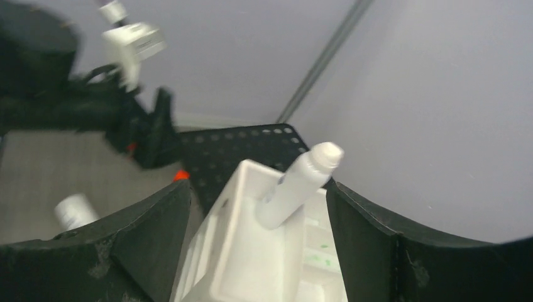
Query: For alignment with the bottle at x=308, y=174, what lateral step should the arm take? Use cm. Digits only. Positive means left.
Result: -5.4
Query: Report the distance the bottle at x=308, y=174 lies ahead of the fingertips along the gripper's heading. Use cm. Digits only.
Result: 9.7
